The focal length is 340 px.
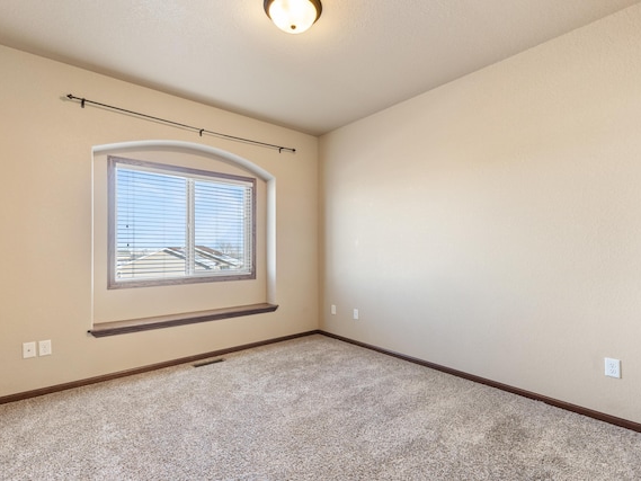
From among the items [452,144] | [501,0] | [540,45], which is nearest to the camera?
[501,0]

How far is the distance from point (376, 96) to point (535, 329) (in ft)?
8.53

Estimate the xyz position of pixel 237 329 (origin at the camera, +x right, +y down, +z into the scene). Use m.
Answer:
(-0.97, 1.04, 3.95)

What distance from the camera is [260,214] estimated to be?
175 inches

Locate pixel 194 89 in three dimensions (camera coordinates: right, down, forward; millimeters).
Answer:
(-1241, -1485, 3330)

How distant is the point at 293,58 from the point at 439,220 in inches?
77.7

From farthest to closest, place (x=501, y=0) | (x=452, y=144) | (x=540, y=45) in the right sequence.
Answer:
(x=452, y=144), (x=540, y=45), (x=501, y=0)

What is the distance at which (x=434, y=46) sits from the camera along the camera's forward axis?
2.64 m

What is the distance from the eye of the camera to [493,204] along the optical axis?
289cm

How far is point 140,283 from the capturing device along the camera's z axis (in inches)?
138

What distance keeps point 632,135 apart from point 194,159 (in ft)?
12.7

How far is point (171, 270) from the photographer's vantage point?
3745mm

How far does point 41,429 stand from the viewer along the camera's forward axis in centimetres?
221

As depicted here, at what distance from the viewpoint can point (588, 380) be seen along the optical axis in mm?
2372

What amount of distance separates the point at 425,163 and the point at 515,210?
1014mm

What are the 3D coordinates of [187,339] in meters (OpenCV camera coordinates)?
(-1.40, 1.05, 3.58)

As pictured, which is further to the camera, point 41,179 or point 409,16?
point 41,179

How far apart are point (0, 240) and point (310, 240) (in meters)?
3.11

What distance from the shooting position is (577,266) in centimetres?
243

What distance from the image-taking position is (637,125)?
7.20ft

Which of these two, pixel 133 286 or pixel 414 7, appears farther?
pixel 133 286

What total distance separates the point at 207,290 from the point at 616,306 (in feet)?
12.3

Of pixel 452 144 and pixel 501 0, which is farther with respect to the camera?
pixel 452 144
